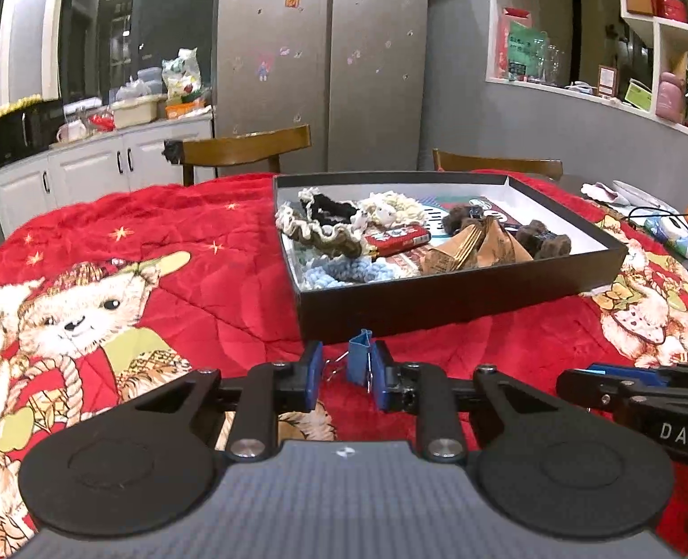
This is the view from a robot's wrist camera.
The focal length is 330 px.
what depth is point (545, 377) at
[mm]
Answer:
173 mm, roughly.
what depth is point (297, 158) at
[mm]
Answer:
1311 mm, roughly.
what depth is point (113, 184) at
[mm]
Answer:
1327 mm, roughly.
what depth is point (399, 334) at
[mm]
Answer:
208 mm, roughly.
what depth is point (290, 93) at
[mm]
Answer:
1158 mm, roughly.
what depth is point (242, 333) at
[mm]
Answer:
205 mm, roughly.
